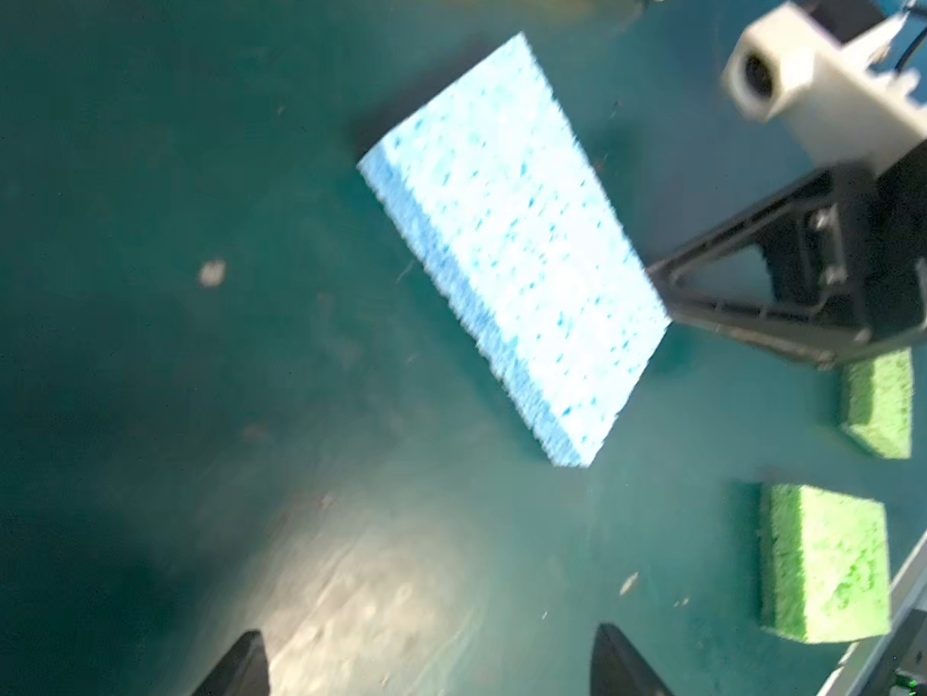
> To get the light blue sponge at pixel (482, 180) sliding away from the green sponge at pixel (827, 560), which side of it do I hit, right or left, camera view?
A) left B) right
B
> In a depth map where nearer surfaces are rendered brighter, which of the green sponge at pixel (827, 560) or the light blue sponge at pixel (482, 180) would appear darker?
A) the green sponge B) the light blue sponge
A
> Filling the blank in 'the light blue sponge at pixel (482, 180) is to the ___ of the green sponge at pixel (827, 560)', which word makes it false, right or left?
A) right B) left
A
